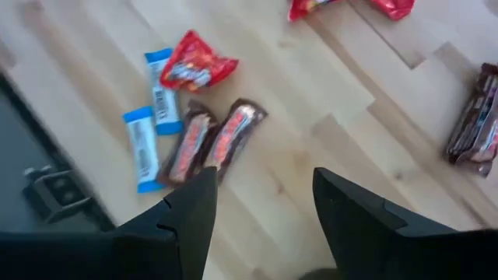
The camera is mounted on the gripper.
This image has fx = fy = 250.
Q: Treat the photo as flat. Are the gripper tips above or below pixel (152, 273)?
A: above
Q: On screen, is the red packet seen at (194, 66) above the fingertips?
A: yes
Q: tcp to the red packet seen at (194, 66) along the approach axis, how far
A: 7.1in
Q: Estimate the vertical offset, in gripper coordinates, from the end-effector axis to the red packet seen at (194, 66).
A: up: 1.3in
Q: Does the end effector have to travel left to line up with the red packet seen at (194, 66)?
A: yes
